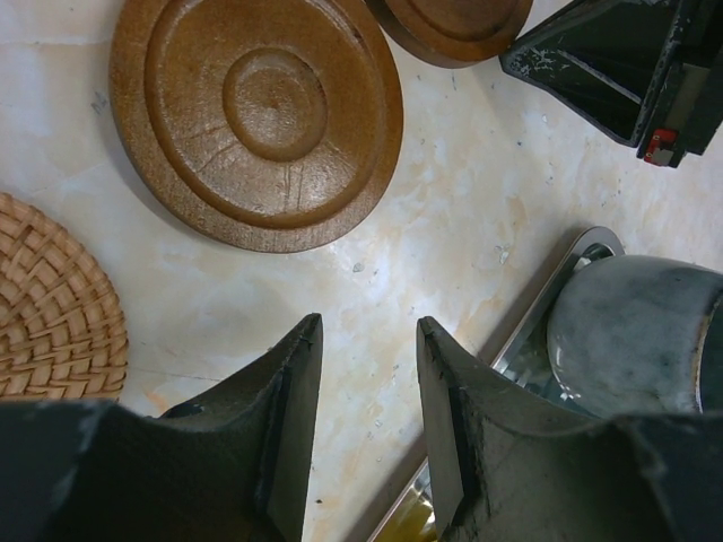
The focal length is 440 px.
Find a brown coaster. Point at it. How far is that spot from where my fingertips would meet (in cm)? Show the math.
Where the fingertips would meet: at (370, 328), depth ≈ 14.9 cm
Brown coaster: at (258, 119), depth ≈ 15.9 cm
Forward = object depth − fingertip depth = 15.9 − 14.9 = 1.0 cm
Right of the fingertips ≈ -4.1 cm
Down from the fingertips ≈ -7.5 cm
Distance = √(forward² + right² + down²) = √(1.0² + (-4.1)² + (-7.5)²) = 8.6 cm
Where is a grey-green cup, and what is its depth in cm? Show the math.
Pixel: (638, 333)
Edge pixels: (549, 319), (695, 351)
Span in pixels = √((695 − 549)² + (351 − 319)²) = 149 px
Actual span ≈ 7.2 cm
Distance from the camera = focal length × actual span / span in pixels = 440 × 7.2 / 149 = 21.3 cm
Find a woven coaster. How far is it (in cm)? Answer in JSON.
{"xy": [51, 299], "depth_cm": 13.4}
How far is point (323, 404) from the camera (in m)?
0.197
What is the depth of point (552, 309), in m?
0.259
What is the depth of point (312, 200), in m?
0.173
